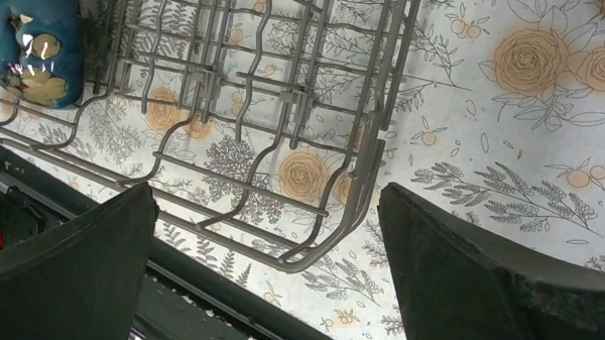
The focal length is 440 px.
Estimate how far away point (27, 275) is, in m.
0.073
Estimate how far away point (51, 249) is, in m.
0.086
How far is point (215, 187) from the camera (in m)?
0.375
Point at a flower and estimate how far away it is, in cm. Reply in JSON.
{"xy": [529, 57], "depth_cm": 27.2}
